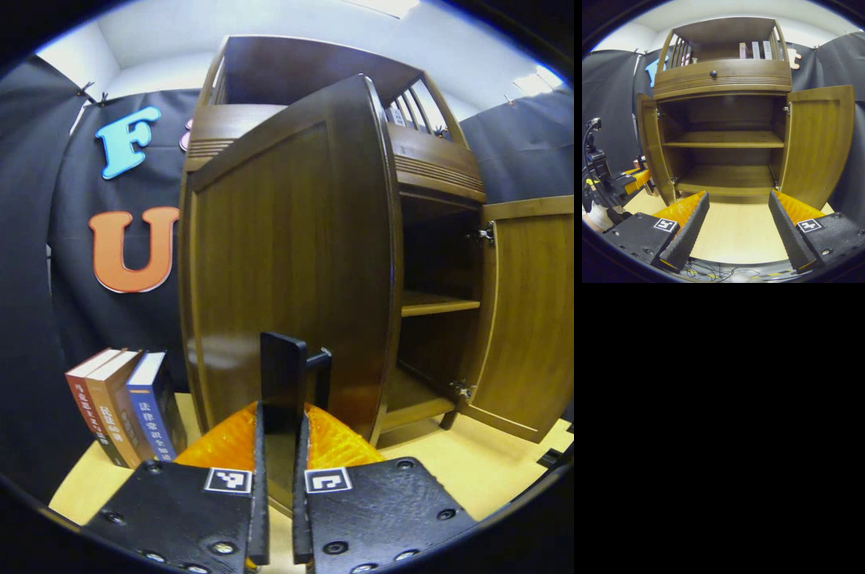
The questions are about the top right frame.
Range to the floor at (x=738, y=231)? (Unit: centimeters) -> 40.1 cm
is the cabinet at (x=726, y=78) more distant from the lens than point (x=837, y=105) -> yes
depth from camera for point (x=671, y=214)
(Unit: centimeters) -> 9.1 cm
Compute the depth difference, point (x=805, y=152) minus point (x=823, y=219). (Unit: centimeters) -> 25.8 cm
Which is closer: point (x=662, y=123), point (x=803, y=134)? -> point (x=803, y=134)
